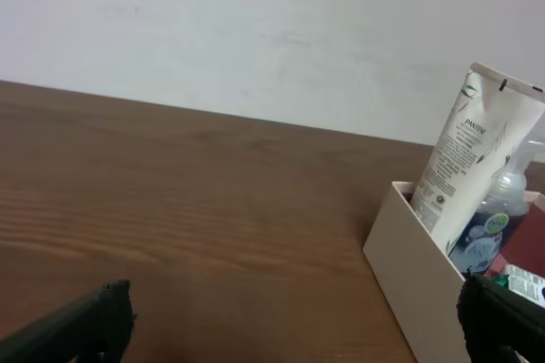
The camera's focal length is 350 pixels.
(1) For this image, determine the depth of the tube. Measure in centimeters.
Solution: 24.4cm.
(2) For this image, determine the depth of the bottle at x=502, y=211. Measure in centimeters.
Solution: 31.2cm.
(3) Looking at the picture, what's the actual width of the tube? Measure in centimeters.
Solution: 5.3cm.
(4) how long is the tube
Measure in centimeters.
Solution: 12.8cm.
